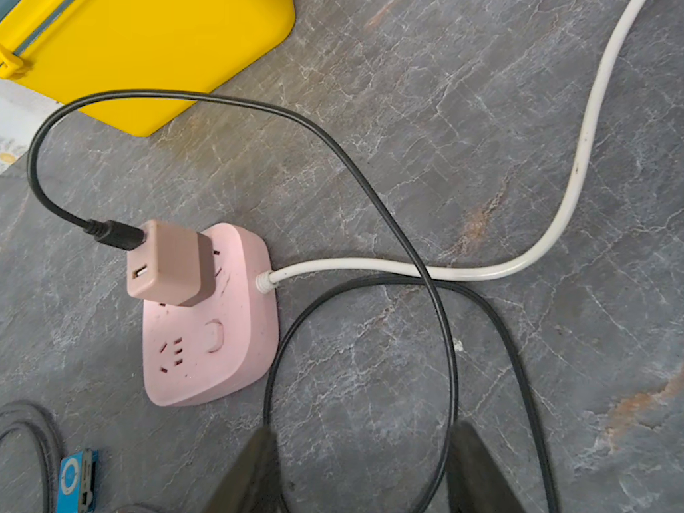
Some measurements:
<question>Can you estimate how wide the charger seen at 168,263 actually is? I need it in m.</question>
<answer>0.051 m</answer>
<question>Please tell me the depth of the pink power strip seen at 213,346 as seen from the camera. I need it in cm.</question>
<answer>26.8 cm</answer>
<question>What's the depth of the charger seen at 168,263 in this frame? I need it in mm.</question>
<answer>262 mm</answer>
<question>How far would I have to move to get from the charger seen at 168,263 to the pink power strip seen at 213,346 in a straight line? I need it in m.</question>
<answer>0.053 m</answer>
